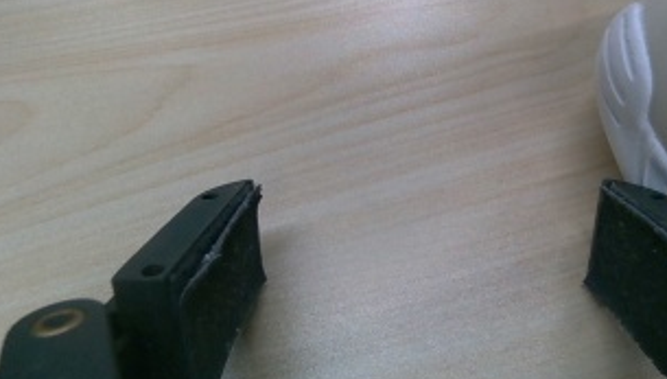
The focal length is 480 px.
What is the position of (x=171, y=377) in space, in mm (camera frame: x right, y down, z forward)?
(-22, 25, 67)

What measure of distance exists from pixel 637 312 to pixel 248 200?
0.232ft

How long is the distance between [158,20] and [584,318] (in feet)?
0.47

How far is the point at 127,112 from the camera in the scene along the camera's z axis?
0.13 metres

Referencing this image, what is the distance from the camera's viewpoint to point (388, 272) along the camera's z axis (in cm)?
10.7

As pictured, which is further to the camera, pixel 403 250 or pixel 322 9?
pixel 322 9

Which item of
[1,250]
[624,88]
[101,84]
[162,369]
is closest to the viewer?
[162,369]

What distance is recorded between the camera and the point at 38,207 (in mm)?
122

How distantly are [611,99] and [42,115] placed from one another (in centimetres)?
14.4

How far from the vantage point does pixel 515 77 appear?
0.13 meters

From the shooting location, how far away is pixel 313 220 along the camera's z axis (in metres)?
0.12

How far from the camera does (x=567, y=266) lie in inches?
4.04

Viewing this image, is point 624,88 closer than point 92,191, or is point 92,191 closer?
point 624,88

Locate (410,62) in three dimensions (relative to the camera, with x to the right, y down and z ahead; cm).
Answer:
(2.2, -3.7, 13.4)

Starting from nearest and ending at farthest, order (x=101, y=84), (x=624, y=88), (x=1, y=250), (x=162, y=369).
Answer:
(x=162, y=369)
(x=624, y=88)
(x=1, y=250)
(x=101, y=84)

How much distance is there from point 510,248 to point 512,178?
1.9 cm

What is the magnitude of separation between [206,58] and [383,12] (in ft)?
0.18

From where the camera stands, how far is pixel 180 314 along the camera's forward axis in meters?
0.07

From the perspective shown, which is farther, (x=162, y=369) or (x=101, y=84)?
(x=101, y=84)

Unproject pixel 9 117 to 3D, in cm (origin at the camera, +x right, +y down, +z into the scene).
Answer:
(-8.7, -2.0, 13.6)

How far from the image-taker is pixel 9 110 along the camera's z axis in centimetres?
13.7

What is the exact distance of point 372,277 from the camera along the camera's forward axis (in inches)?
4.20
